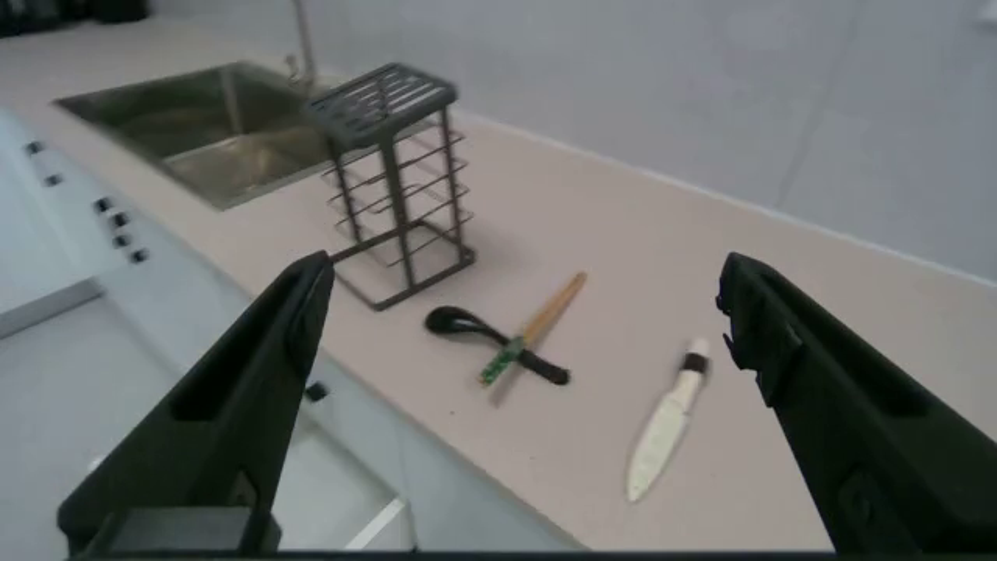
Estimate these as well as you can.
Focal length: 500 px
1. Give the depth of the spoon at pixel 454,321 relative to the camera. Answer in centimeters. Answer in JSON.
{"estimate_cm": 52.2}
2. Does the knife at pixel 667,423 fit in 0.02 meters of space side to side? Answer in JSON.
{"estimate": false}
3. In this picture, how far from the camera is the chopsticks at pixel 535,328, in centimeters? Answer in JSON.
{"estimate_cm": 52.7}
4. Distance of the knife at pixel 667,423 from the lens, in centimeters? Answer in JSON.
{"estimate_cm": 44.6}
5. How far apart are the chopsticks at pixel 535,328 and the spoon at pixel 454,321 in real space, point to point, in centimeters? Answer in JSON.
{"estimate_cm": 8.5}
